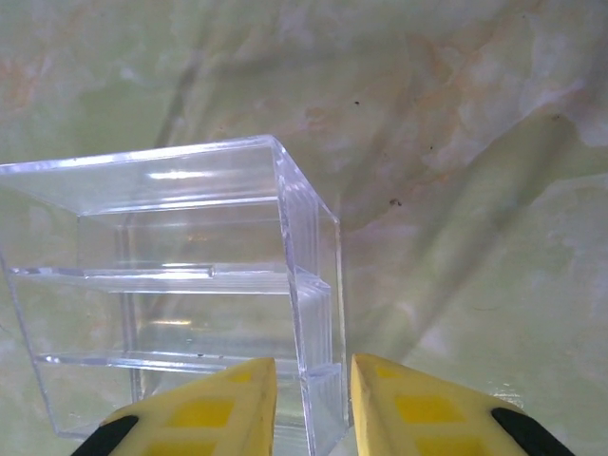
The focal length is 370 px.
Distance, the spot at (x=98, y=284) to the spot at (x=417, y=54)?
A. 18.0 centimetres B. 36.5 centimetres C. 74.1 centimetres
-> A
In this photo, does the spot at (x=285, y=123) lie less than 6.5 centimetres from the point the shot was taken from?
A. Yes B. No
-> B
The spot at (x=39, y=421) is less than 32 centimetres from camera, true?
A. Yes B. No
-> A
